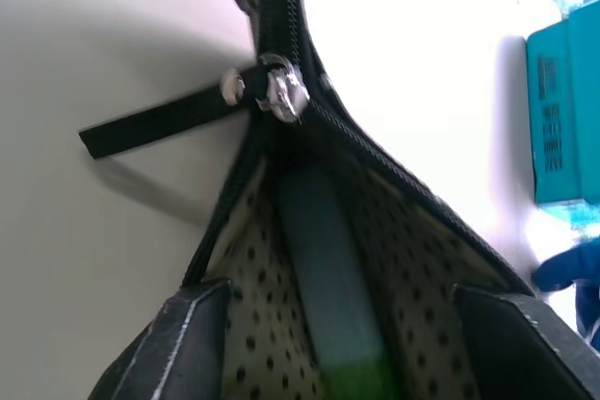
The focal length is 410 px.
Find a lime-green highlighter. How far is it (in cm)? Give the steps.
Pixel: (365, 399)
Endpoints: (309, 326), (372, 309)
Span in the image = √((372 - 309)² + (326 - 309)²) = 65 px
True span ≈ 2.1 cm
Distance from the camera = focal length · true span / span in the image = 410 · 2.1 / 65 = 13.2 cm
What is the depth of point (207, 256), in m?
0.094
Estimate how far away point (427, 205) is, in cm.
9.3
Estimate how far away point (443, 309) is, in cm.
10.1
